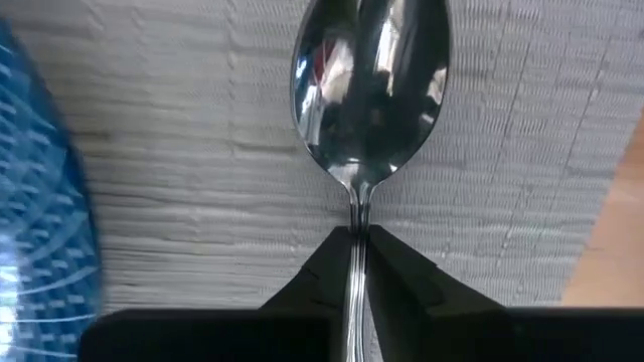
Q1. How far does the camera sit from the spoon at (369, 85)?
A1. 8.6 cm

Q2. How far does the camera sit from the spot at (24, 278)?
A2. 10.3 cm

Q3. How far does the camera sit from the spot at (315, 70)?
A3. 8.6 cm

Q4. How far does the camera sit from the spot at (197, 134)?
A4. 9.8 cm

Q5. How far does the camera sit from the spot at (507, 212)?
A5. 11.7 cm

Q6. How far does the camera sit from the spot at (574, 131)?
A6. 10.7 cm

